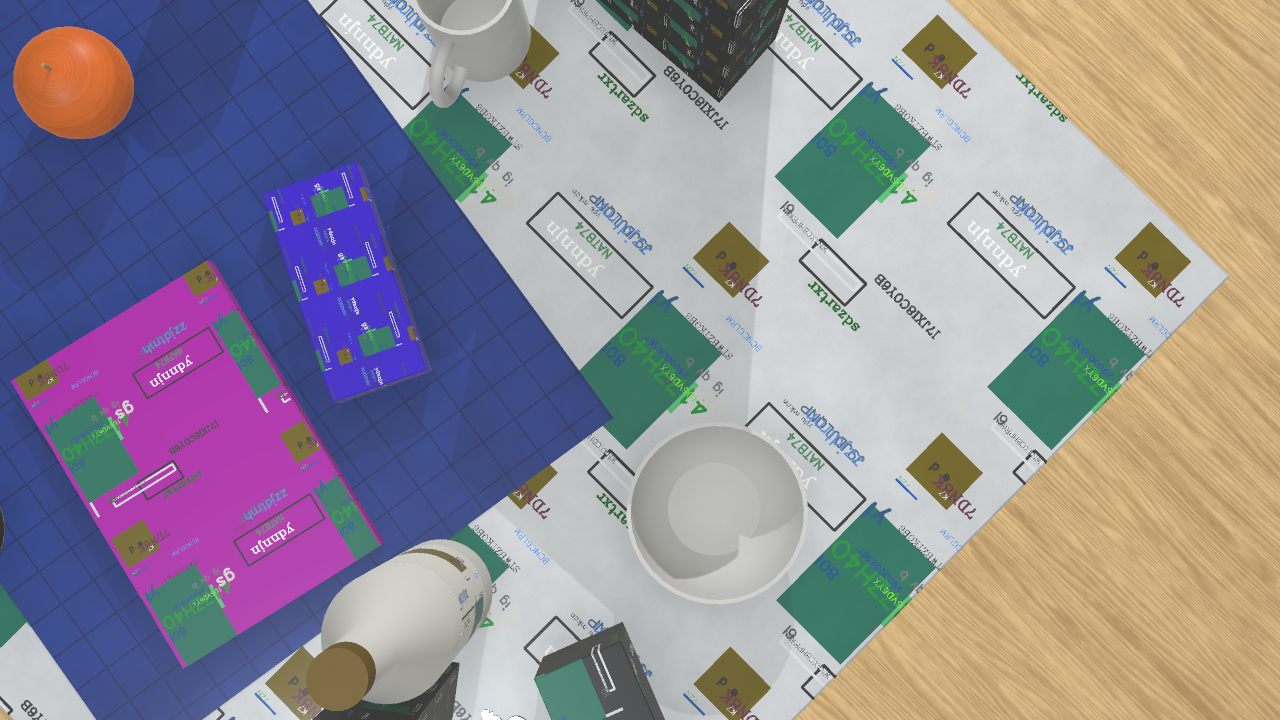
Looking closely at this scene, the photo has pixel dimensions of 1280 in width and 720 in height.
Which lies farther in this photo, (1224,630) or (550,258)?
(1224,630)

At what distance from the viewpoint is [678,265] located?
0.90 meters

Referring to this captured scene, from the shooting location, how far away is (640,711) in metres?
0.81

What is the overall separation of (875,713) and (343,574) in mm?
1008

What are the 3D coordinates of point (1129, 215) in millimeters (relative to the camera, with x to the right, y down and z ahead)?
(360, -106, 902)

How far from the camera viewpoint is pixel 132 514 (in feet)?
2.88

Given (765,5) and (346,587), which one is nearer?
(346,587)

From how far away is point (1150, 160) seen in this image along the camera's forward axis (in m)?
1.71

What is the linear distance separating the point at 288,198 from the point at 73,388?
0.21 metres

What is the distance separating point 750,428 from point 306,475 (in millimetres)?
320

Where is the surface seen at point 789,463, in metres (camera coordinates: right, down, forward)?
(0.104, 0.072, 0.853)

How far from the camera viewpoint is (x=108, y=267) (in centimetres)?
90.1

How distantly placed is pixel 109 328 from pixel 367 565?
9.97 inches

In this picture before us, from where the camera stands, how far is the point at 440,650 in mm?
691

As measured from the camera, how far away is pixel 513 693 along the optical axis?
0.89 m

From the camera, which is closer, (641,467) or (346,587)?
(346,587)

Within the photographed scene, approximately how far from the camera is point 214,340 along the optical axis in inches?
34.86
